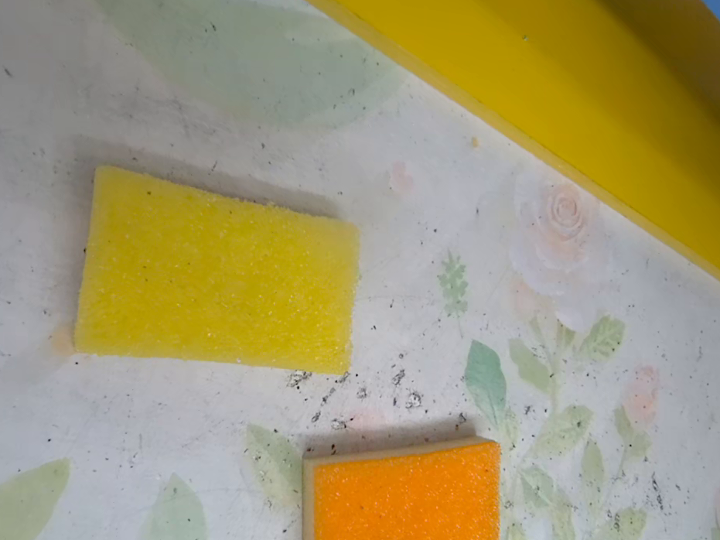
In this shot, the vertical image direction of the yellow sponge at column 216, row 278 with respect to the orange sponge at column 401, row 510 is up.
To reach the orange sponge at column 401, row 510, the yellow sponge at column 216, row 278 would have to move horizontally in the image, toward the right.
